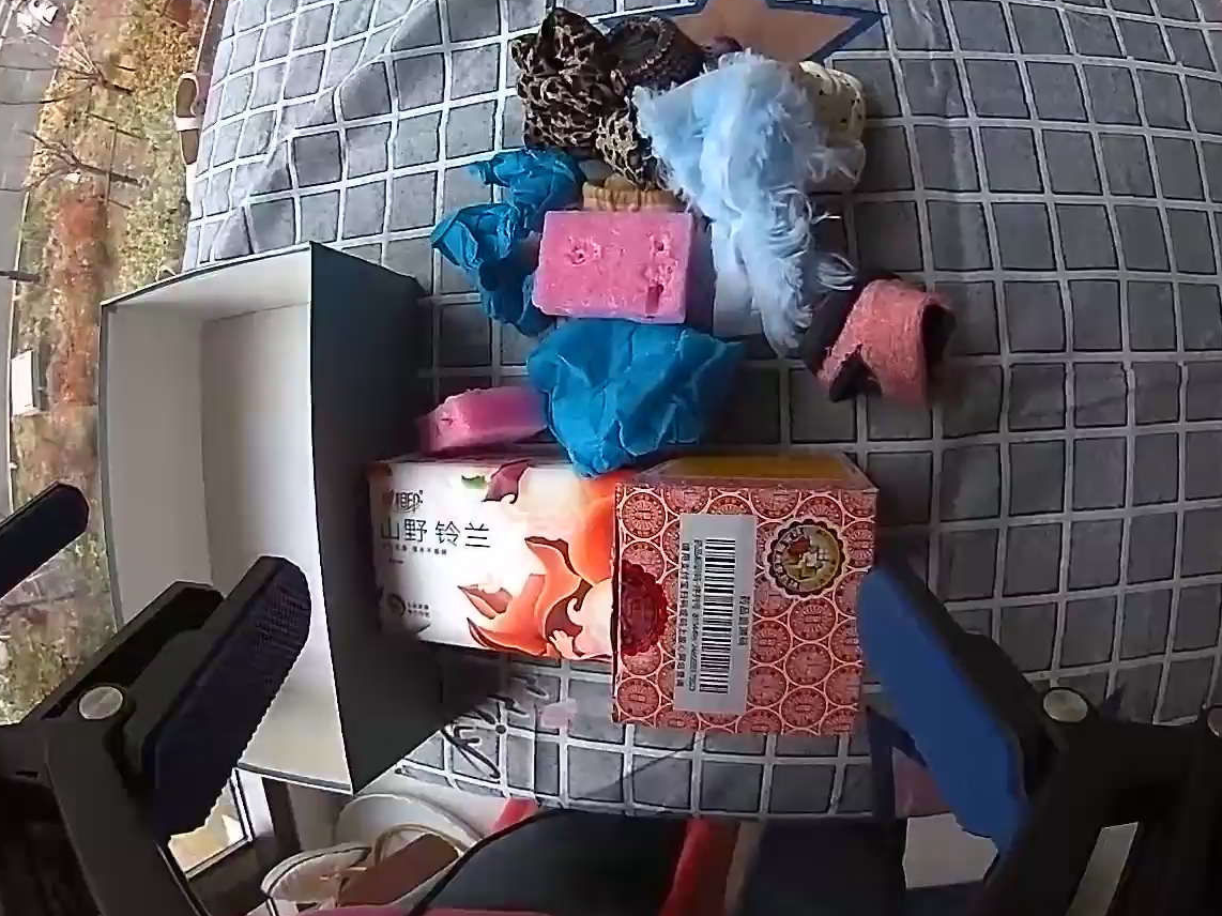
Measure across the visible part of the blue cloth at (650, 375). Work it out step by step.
Physical size ~ 9.0 cm
Endpoints: (548, 408), (741, 346)
Size in the image = sqrt((741 - 548)**2 + (408 - 346)**2) = 203 px
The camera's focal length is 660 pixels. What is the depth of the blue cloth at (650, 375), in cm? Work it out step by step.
Depth = focal length * physical size / size in the image = 660 * 9.0 / 203 = 29.3 cm
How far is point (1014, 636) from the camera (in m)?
0.270
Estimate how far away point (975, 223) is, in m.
0.292
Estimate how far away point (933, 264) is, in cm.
29.8
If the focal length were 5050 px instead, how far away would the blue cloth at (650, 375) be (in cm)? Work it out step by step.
Depth = focal length * physical size / size in the image = 5050 * 9.0 / 203 = 223.9 cm
